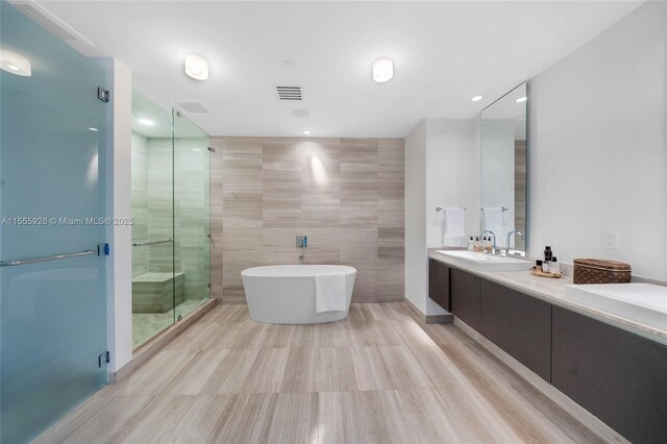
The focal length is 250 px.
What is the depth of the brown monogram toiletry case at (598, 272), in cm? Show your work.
Edge pixels: (573, 271), (631, 271)
Real size ≈ 35.6 cm
Size in the image = 631 − 573 = 58 px
Distance from the camera = focal length × real size / size in the image = 250 × 35.6 / 58 = 153.4 cm
